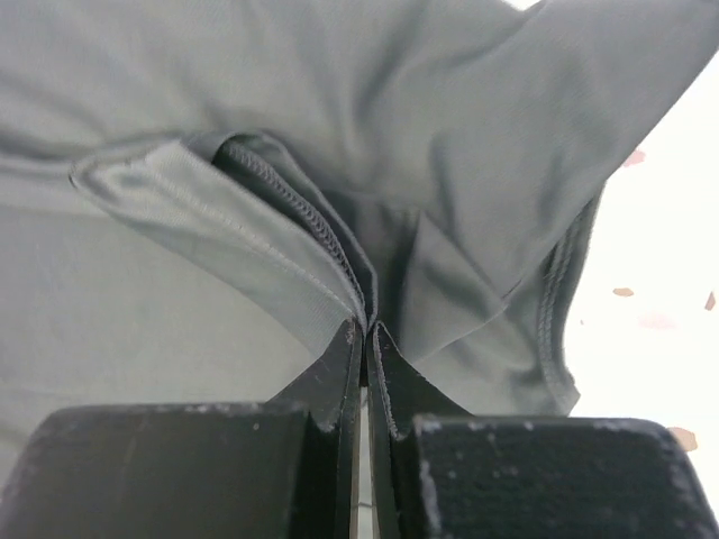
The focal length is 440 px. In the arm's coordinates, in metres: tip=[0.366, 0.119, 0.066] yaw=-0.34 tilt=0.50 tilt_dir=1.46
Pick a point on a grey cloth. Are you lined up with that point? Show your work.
Grey cloth: at (463, 129)
Going straight down, the gripper lands at: (375, 287)
Offset right in the picture ≈ 0.030 m
Offset up in the picture ≈ 0.062 m
Picture right, in the arm's axes = (cos(yaw), sin(yaw)) = (cos(-0.34), sin(-0.34)) = (0.943, -0.333)
Picture up, in the arm's axes = (-sin(yaw), cos(yaw)) = (0.333, 0.943)
Move = offset right * picture right + offset up * picture up = 0.030 * (0.943, -0.333) + 0.062 * (0.333, 0.943) = (0.049, 0.048) m
New position = tip + move = (0.366, 0.119) + (0.049, 0.048) = (0.415, 0.167) m
Distance to move = sqrt(0.049^2 + 0.048^2) = 0.069 m
Lined up (within 0.02 m)? 0.069 >= 0.02, so no
